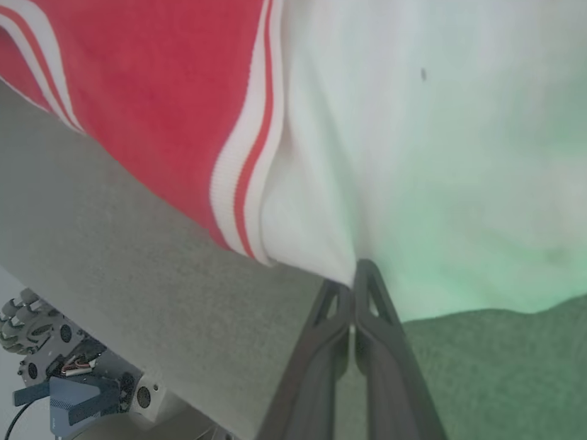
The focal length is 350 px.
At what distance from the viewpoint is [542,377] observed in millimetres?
96

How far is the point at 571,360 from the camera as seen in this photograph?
0.092m

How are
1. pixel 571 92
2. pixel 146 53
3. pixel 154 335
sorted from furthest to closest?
pixel 154 335, pixel 146 53, pixel 571 92

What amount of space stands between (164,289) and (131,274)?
0.022 meters

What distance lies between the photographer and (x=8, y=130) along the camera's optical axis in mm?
218

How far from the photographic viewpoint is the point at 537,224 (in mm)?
86

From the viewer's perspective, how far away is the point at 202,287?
0.160 meters

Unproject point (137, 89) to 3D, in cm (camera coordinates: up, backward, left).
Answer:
(5.2, -14.5, 6.1)

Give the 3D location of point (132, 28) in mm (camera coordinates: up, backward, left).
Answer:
(78, -148, 65)

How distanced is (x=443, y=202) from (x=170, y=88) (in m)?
0.108

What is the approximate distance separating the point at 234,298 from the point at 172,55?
99mm

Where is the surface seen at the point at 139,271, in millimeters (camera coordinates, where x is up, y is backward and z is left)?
(-25, -178, 73)

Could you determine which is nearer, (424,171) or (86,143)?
(424,171)

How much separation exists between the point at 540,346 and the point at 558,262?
2.9 centimetres

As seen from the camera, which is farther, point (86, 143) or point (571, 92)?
point (86, 143)

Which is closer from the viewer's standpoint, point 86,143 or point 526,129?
point 526,129

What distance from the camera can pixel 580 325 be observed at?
0.291ft

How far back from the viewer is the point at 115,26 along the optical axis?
0.153 m

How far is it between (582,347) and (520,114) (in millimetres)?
70

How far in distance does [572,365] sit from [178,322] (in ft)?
0.501

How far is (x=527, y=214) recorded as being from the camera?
8.8 cm

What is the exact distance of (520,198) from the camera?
0.290ft

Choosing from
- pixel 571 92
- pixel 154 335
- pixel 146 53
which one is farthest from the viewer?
pixel 154 335
